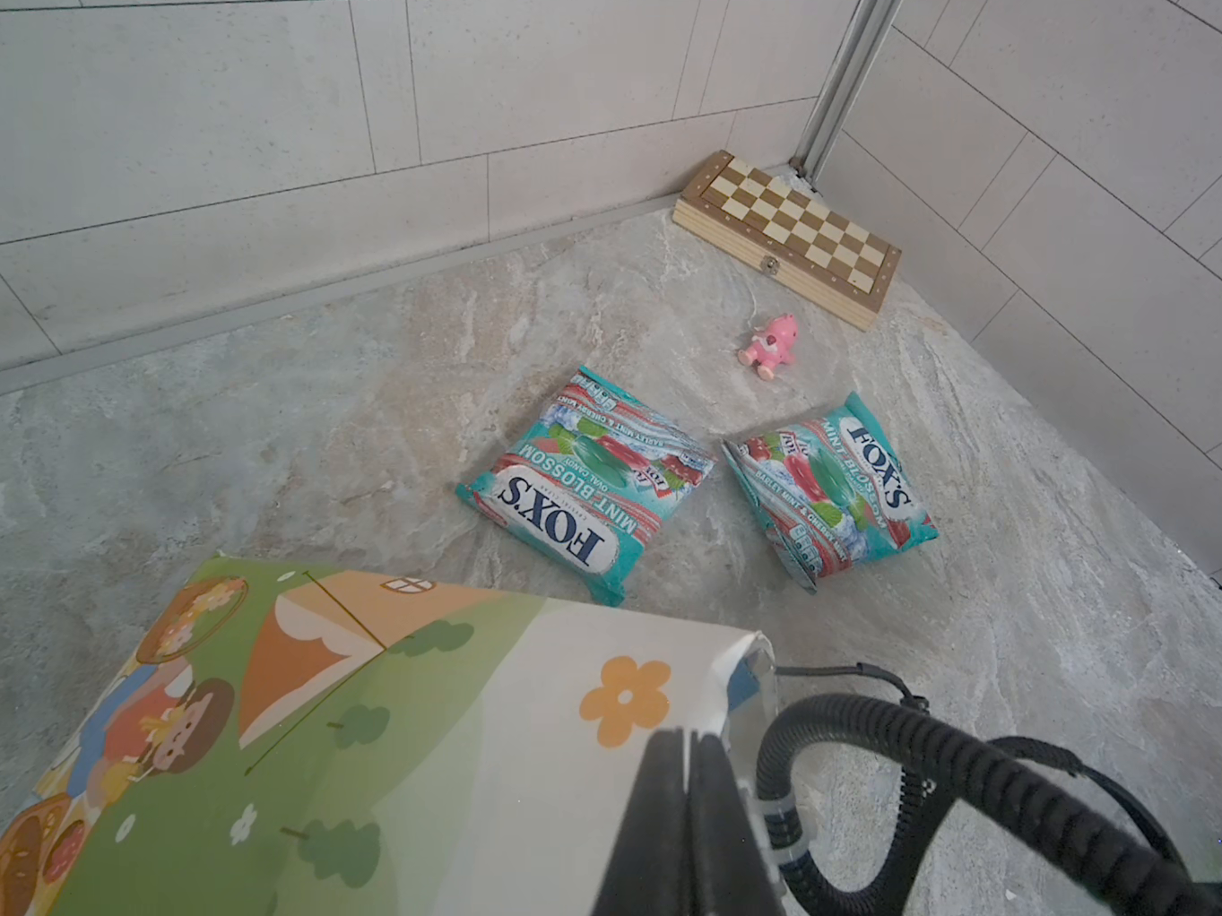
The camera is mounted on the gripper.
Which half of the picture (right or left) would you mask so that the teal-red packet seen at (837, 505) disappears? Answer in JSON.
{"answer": "right"}

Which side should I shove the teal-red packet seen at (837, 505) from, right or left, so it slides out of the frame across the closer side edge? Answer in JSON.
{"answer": "left"}

